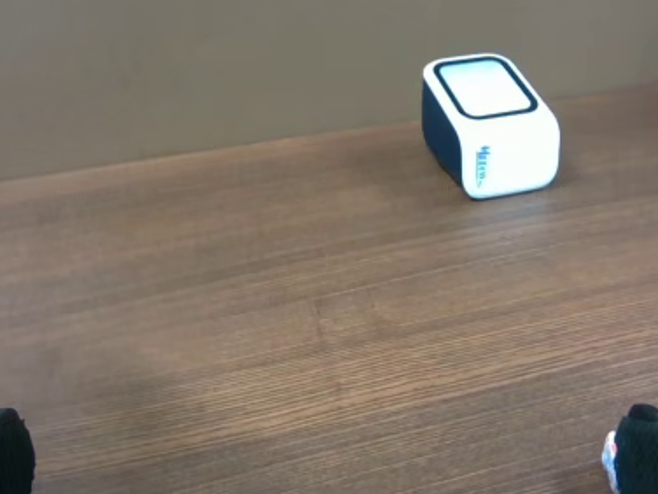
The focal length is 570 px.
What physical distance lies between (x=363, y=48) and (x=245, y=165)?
0.568 feet

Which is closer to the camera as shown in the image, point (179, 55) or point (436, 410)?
point (436, 410)

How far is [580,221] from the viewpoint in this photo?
1.456ft

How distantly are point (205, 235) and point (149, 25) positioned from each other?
22.1cm

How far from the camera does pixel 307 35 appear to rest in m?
0.566

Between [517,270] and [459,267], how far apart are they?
4.0cm

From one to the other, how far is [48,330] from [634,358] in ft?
1.187

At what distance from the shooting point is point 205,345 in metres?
0.351

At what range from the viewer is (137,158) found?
1.945 feet

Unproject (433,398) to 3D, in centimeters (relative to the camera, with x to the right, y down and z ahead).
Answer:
(5.6, 8.1, 30.7)

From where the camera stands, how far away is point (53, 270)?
0.433 m

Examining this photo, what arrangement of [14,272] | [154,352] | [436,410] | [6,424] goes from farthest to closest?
[14,272]
[154,352]
[436,410]
[6,424]

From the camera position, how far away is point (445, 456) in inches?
10.87

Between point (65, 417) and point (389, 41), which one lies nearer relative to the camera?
point (65, 417)

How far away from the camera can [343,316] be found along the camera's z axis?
0.367m

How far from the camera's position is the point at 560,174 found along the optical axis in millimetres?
510

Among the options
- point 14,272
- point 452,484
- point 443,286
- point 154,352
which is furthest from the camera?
point 14,272

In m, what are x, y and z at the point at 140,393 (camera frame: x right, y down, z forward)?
(-0.107, 0.083, 0.322)

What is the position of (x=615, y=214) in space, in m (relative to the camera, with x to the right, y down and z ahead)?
(0.227, -0.026, 0.448)

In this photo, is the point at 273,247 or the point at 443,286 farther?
the point at 273,247

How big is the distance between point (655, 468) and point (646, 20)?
702 mm

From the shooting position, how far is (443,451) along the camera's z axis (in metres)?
0.278

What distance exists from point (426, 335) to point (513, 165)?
0.637 feet
